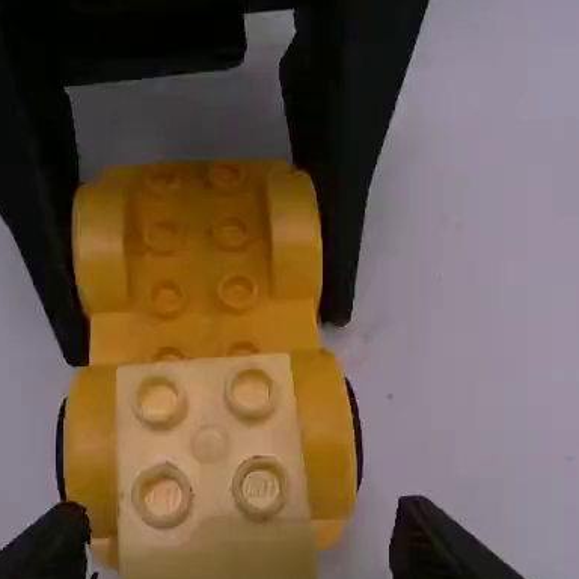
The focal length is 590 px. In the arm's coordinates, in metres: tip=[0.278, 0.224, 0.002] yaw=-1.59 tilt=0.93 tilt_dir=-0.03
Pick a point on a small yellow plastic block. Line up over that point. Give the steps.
Small yellow plastic block: pixel (216, 549)
Going straight down, the gripper lands at: (244, 535)
Gap right in the picture ≈ -0.005 m
Gap up in the picture ≈ -0.003 m
Picture right, in the arm's axes = (cos(yaw), sin(yaw)) = (cos(-1.59), sin(-1.59)) = (-0.019, -1.000)
Picture up, in the arm's axes = (-sin(yaw), cos(yaw)) = (1.000, -0.019)
Move = gap right * picture right + gap up * picture up = -0.005 * (-0.019, -1.000) + (-0.003) * (1.000, -0.019) = (-0.003, 0.005) m
New position = tip + move = (0.278, 0.224) + (-0.003, 0.005) = (0.275, 0.229) m
Distance to move = sqrt((-0.003)^2 + 0.005^2) = 0.006 m
Already lined up (within 0.02 m)? 0.006 < 0.02, so yes
